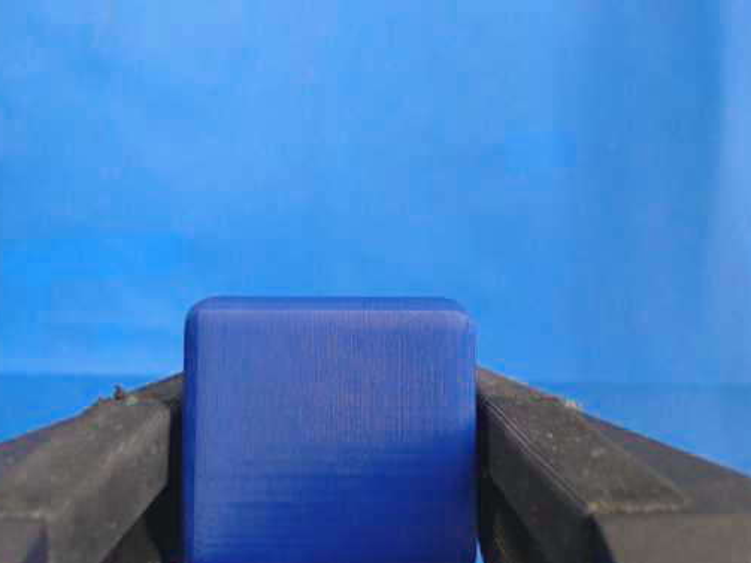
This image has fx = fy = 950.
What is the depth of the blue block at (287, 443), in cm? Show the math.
Physical span ≈ 4.2 cm
Edges: (182, 443), (475, 443)
Apparent span = 475 − 182 = 293 px
Depth = focal length × physical span / apparent span = 950 × 4.2 / 293 = 13.6 cm
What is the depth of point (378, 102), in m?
0.392
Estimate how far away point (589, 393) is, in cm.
36.6
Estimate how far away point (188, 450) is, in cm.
13.7
